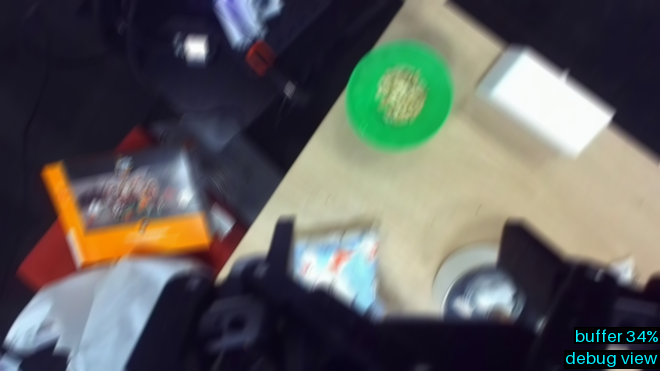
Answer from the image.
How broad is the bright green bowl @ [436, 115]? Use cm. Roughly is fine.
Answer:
16 centimeters.
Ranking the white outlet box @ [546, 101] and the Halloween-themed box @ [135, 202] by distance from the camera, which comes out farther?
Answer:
The Halloween-themed box.
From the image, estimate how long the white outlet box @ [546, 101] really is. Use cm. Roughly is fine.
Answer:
18 centimeters.
